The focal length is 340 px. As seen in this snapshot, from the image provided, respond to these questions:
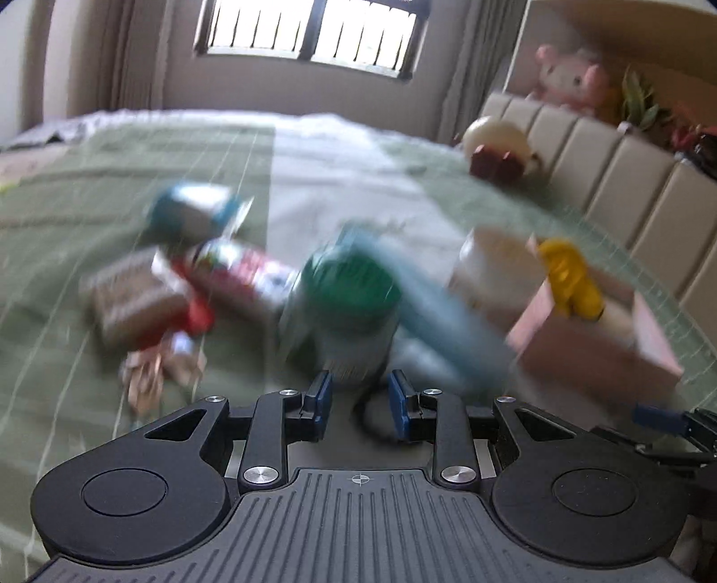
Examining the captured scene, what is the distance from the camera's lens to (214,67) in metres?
1.565

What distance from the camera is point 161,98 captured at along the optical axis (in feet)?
5.020

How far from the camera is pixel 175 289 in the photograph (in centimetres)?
23.4

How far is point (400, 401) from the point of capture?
0.109m

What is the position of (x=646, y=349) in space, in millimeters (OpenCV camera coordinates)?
(360, 70, 299)

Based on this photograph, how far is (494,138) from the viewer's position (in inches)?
34.66

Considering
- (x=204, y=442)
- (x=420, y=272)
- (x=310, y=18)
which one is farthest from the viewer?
(x=310, y=18)

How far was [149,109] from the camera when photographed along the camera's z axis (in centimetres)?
151.1

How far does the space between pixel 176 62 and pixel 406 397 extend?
2.280 metres

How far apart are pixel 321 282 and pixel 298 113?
2.034m

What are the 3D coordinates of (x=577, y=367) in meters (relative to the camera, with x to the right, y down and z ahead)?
(0.204, 0.070, 0.259)

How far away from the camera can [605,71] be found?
2.836 feet

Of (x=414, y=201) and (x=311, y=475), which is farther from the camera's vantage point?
(x=414, y=201)

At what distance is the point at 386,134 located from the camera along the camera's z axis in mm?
1162

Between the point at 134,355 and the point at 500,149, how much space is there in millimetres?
1011

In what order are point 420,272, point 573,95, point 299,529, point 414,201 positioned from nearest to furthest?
point 299,529 < point 420,272 < point 414,201 < point 573,95

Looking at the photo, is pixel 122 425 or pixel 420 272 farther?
pixel 420 272

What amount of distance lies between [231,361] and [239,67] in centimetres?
207.5

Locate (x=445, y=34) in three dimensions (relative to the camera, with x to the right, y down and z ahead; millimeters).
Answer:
(557, -1673, 1656)

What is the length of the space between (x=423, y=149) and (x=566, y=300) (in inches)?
35.05

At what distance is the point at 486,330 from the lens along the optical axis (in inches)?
9.52

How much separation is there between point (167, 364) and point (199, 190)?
224mm

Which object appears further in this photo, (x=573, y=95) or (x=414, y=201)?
(x=573, y=95)
